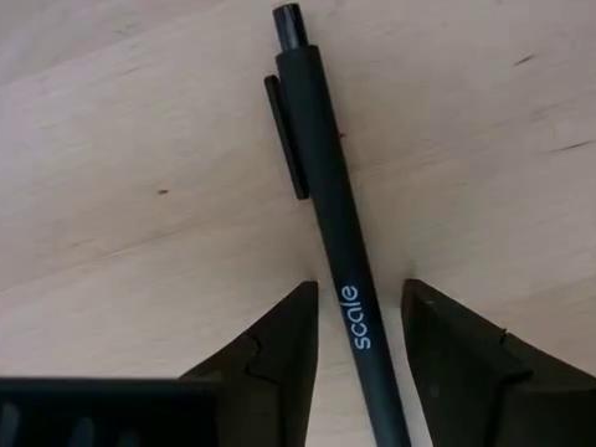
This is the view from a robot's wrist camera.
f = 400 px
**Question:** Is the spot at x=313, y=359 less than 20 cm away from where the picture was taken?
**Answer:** Yep

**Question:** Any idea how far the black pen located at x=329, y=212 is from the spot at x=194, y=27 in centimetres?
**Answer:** 5.2

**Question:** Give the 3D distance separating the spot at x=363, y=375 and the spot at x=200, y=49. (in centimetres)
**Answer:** 9.0

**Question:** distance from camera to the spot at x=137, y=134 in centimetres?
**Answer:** 9.8

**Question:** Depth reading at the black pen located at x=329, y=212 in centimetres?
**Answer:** 9.5

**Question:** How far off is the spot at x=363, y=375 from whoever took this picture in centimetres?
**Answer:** 10.5

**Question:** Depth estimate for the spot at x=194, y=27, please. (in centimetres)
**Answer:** 9.1

